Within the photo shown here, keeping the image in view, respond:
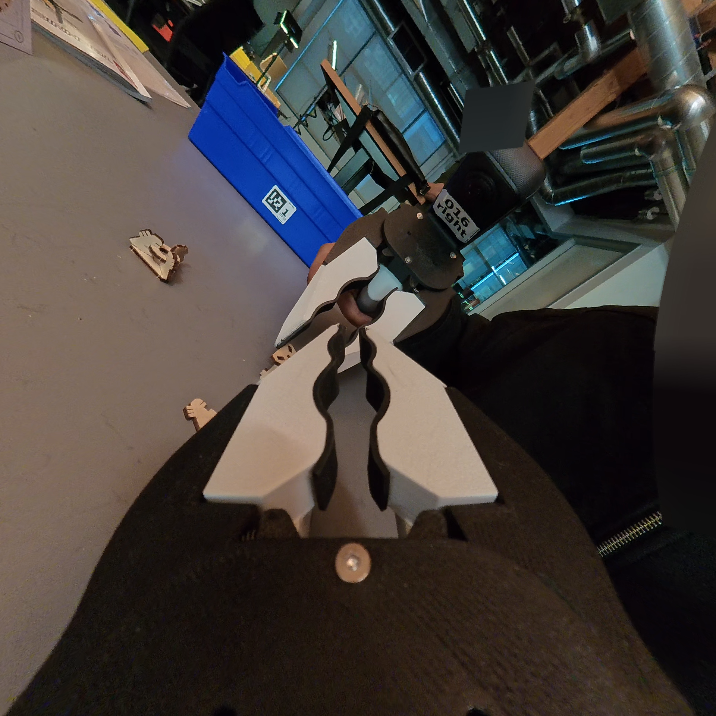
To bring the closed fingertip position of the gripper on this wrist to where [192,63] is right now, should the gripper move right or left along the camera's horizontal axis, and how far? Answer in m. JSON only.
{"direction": "left", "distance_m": 0.979}

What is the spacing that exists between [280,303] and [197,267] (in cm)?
8.8

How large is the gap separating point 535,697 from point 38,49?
449mm

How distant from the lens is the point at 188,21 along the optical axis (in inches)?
60.47

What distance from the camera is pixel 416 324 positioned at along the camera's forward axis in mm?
221

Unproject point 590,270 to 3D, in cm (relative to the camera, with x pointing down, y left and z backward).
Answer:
(-89.8, -237.9, -307.3)

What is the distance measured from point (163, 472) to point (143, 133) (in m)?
0.377

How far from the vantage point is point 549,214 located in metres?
3.857

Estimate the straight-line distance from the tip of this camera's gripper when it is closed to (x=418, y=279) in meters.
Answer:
0.097

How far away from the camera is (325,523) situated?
171 mm

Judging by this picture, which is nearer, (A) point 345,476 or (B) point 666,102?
(A) point 345,476

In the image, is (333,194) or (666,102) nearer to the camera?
(333,194)

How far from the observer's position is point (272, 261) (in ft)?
1.177

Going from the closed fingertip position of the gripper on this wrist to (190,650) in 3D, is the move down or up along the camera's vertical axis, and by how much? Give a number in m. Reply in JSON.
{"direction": "down", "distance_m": 0.054}

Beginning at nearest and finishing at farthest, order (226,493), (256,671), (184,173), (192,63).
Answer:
(256,671) < (226,493) < (184,173) < (192,63)

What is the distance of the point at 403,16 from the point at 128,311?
7075 millimetres

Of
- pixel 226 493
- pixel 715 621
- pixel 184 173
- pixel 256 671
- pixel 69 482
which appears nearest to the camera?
pixel 256 671

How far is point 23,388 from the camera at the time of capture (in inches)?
4.04

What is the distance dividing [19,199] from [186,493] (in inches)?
7.24

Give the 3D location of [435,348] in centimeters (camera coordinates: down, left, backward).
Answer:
(-1.3, -10.7, -41.6)

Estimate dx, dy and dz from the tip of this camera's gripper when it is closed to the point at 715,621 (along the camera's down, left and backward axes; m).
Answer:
(0.174, -0.216, -0.029)

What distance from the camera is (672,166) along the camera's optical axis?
202.3 centimetres

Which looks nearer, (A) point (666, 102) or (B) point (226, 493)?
(B) point (226, 493)

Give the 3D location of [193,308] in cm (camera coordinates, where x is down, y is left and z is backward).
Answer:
(-3.2, 10.7, -19.6)

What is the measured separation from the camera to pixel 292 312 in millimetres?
197

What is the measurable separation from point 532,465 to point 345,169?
180.2cm

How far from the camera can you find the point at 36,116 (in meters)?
0.191
